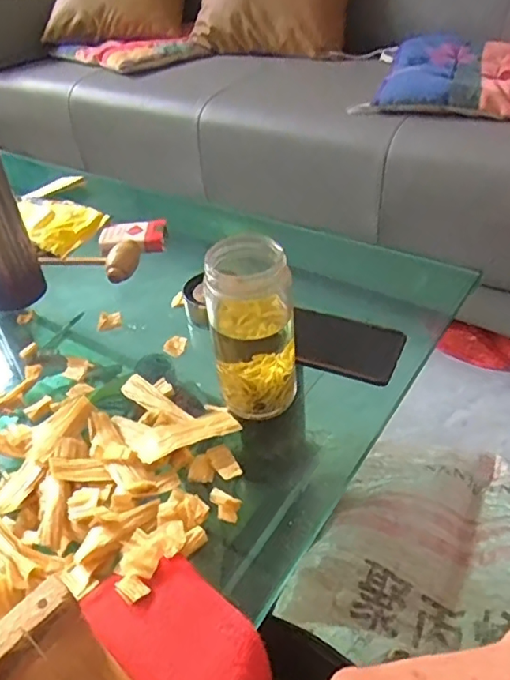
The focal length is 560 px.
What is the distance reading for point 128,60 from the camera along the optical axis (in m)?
1.23

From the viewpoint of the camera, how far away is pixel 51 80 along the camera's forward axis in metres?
1.26

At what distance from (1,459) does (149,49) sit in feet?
3.64

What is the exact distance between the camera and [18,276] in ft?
2.11

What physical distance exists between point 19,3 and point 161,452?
148.1cm

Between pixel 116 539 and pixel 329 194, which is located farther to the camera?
pixel 329 194

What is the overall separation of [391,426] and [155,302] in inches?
19.43

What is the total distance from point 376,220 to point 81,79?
0.76 meters

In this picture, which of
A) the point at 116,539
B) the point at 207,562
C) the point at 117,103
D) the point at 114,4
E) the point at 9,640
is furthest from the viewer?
the point at 114,4

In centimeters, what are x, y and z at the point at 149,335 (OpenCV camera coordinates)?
(-19.3, -0.9, 101.4)

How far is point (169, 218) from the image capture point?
88.5 cm

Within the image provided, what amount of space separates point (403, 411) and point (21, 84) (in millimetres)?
1135

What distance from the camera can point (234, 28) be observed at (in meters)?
1.23

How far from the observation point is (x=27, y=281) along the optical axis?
2.143ft

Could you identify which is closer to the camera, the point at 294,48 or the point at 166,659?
the point at 166,659

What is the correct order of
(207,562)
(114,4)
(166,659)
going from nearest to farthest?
(166,659), (207,562), (114,4)

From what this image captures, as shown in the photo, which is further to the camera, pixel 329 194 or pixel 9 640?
pixel 329 194

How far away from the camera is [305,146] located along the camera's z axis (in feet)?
3.48

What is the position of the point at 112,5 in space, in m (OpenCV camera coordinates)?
(-0.340, -0.797, 1.304)

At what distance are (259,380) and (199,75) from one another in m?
0.95

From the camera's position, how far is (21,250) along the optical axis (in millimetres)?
634

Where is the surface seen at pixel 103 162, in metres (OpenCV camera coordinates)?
(-0.363, -0.425, 1.318)

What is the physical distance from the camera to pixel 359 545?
698 millimetres
